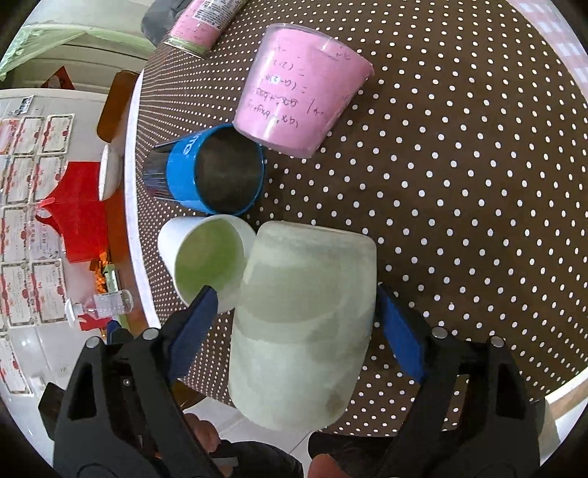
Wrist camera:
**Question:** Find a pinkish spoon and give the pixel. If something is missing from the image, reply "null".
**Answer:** null

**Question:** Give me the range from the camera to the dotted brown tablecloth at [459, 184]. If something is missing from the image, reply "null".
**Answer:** 9.9 cm.

